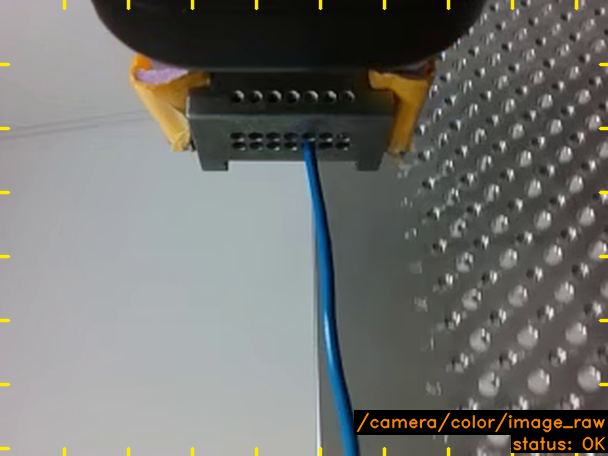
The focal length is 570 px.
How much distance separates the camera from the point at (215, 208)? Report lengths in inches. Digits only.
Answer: 46.6
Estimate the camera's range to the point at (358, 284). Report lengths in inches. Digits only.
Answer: 11.0
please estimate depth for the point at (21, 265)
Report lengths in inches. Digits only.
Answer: 47.2
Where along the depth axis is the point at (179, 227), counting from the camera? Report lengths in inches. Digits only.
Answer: 46.3
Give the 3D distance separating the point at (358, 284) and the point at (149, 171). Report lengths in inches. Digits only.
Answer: 42.3
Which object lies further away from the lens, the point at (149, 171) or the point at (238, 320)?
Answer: point at (149, 171)
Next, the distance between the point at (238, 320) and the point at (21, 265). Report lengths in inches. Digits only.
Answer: 19.8
